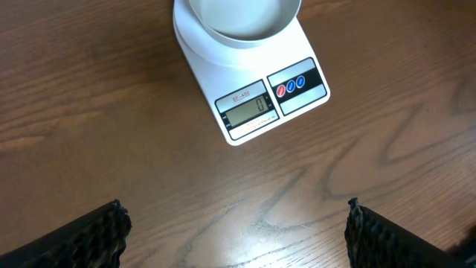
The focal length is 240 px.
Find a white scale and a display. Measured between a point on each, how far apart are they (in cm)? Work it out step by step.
White scale: at (263, 84), depth: about 30.4 cm
Display: at (253, 108), depth: about 30.3 cm
Offset in the image plane: about 3.2 cm
Depth offset = 30.4 - 30.3 = 0.1 cm
Straight-line distance = sqrt(offset in the image plane^2 + depth offset^2) = sqrt(3.2^2 + 0.1^2) = 3.2 cm
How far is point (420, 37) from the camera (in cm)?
35.9
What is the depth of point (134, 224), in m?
0.29
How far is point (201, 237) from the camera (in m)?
0.30
